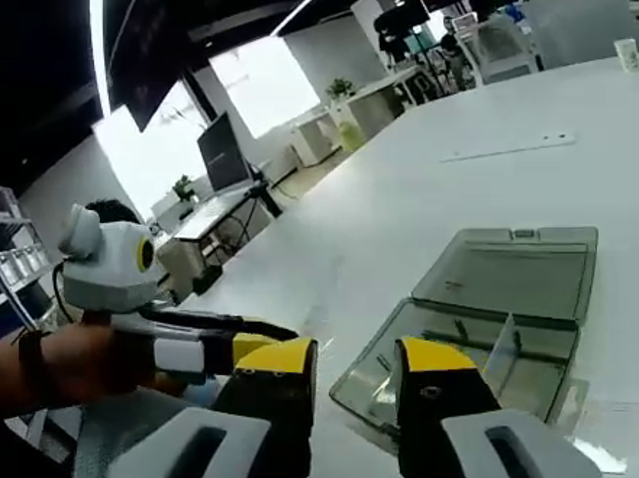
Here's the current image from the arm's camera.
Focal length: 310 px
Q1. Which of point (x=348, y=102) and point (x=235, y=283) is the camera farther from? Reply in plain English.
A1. It would be point (x=348, y=102).

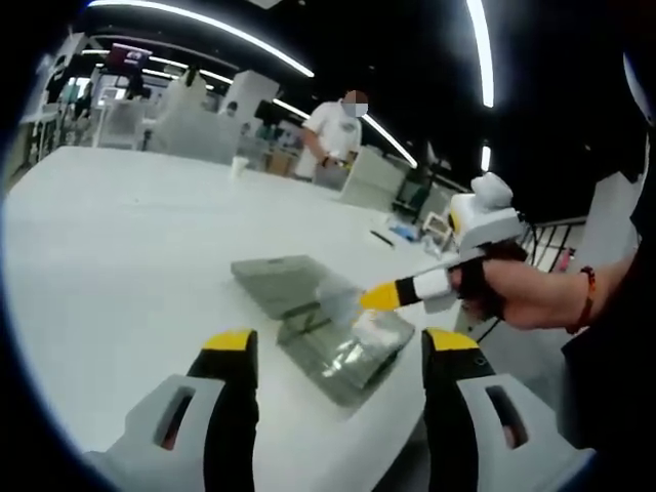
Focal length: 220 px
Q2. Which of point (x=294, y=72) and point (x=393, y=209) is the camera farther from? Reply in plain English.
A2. It would be point (x=294, y=72).

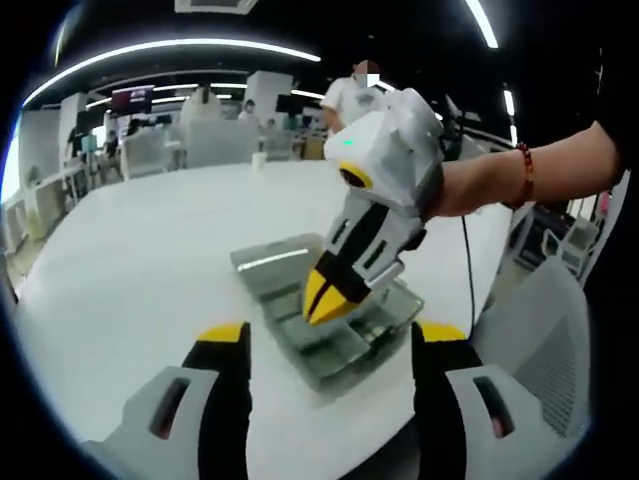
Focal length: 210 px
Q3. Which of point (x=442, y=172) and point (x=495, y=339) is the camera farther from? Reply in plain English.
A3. It would be point (x=495, y=339).

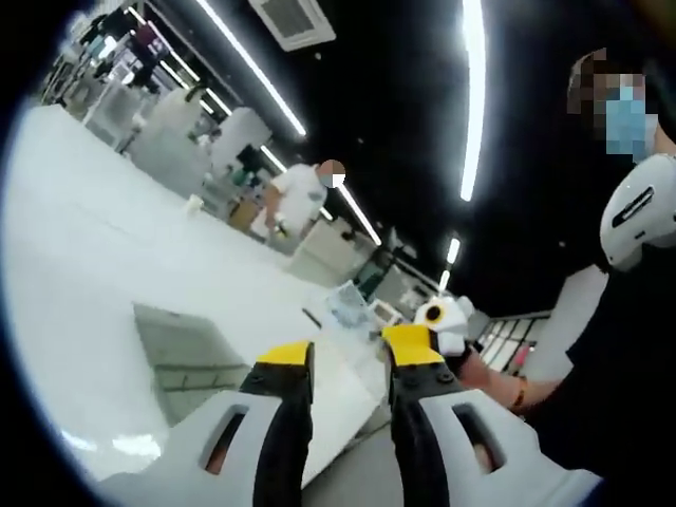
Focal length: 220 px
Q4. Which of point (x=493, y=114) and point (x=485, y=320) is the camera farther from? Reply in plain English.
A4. It would be point (x=485, y=320).

